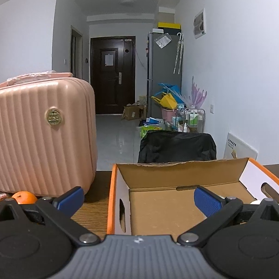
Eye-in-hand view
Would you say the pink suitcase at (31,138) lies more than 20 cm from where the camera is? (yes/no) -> Yes.
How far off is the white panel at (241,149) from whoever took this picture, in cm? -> Looks like 112.4 cm.
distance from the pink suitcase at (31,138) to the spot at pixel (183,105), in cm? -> roughly 206.0 cm
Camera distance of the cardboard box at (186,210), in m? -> The depth is 0.308 m.
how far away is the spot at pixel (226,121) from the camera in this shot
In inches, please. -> That's 54.6 in.
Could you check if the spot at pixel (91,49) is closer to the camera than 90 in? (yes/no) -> No.
